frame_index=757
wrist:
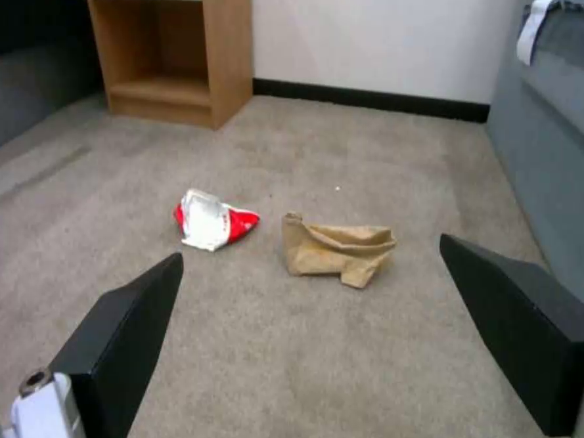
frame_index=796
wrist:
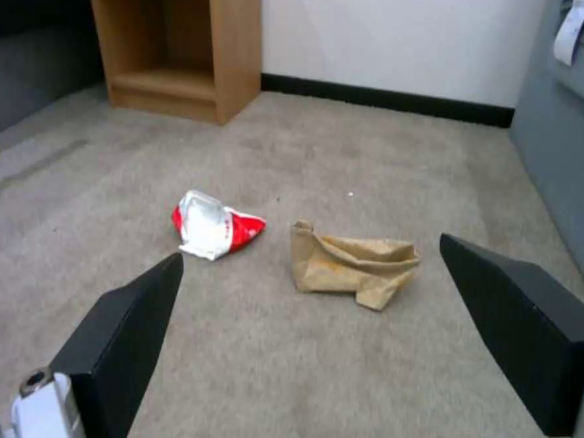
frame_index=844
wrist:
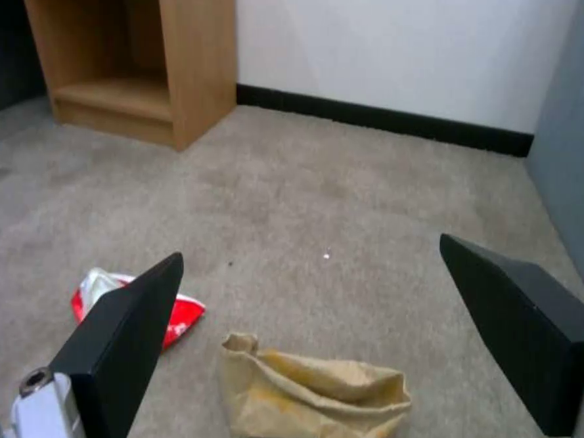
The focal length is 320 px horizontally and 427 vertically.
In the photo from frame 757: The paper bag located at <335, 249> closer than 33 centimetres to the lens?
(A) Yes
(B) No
B
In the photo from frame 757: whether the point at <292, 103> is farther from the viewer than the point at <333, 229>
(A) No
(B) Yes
B
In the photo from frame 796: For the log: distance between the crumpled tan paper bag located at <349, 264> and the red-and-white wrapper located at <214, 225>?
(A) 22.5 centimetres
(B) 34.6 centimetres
A
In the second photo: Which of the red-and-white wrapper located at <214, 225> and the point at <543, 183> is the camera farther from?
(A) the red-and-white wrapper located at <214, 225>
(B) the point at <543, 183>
B
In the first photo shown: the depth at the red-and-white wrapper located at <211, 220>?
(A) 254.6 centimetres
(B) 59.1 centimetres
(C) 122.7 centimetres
B
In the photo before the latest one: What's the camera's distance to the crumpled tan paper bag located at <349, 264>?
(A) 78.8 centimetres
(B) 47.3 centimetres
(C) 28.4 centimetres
B
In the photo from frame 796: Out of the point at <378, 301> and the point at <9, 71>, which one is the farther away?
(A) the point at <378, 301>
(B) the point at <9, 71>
B
